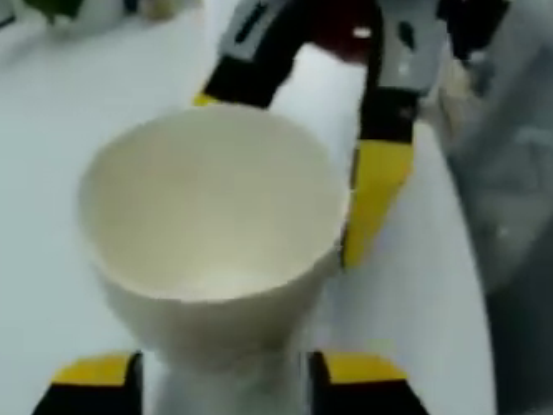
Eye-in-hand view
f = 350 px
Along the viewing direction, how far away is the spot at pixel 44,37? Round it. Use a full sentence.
The camera sees the spot at pixel 44,37 at a depth of 24 in.
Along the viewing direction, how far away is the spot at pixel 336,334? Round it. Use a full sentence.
The camera sees the spot at pixel 336,334 at a depth of 7 in.
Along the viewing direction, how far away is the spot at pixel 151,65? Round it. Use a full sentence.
The camera sees the spot at pixel 151,65 at a depth of 17 in.
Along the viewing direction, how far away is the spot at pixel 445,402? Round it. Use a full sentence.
The camera sees the spot at pixel 445,402 at a depth of 6 in.
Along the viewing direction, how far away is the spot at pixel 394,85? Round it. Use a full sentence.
The camera sees the spot at pixel 394,85 at a depth of 5 in.
